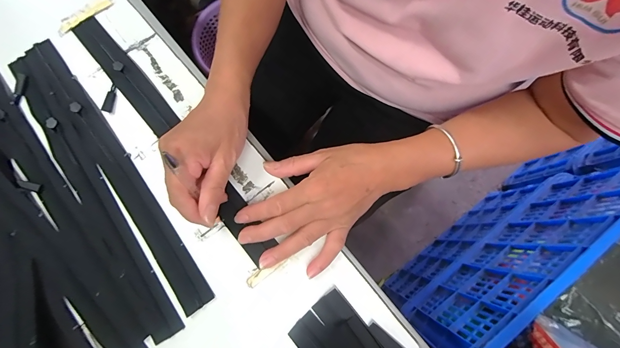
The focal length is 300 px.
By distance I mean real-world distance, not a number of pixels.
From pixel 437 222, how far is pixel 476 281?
1.408ft

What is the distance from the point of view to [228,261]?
0.998 feet

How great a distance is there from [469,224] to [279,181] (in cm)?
82.7

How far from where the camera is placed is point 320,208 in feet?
0.96

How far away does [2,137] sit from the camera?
31.8cm

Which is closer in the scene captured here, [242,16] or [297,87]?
[242,16]

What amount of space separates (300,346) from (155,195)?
0.686 feet

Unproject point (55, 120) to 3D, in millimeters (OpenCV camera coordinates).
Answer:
(-273, -57, 320)

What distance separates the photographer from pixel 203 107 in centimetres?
28.2

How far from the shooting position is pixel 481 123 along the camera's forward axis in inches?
12.60

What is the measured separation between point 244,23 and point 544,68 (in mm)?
272

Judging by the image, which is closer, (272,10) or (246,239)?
(246,239)

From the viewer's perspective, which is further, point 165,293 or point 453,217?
point 453,217

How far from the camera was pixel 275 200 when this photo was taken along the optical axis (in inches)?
11.51

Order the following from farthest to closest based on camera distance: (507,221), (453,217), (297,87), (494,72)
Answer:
(453,217) > (507,221) > (297,87) > (494,72)

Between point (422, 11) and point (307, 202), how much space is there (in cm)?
19.8

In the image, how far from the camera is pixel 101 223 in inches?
12.22

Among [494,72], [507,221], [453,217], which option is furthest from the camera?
[453,217]

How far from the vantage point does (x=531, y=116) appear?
0.31 meters

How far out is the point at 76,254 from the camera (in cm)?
30.1

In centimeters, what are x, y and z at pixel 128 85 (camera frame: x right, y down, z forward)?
(-20.1, -9.8, 33.0)

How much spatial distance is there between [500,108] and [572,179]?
22.67 inches

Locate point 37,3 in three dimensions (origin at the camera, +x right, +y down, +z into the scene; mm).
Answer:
(-410, -257, 450)
